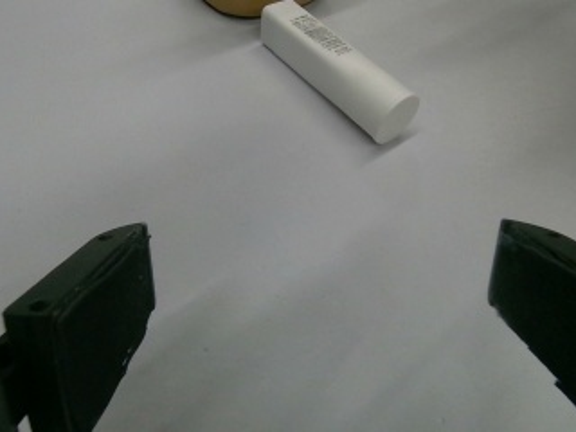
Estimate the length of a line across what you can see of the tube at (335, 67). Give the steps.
Real size: about 2.4 cm
Edges: (317, 89), (353, 47)
Apparent size = sqrt((353 - 317)^2 + (89 - 47)^2) = 55 px
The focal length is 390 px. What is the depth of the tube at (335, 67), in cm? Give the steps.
Depth = focal length * real size / apparent size = 390 * 2.4 / 55 = 17.0 cm
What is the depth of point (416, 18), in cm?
23.6
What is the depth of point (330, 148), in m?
0.167
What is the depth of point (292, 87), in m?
0.187
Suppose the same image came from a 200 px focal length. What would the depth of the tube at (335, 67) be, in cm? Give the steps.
Depth = focal length * real size / apparent size = 200 * 2.4 / 55 = 8.7 cm
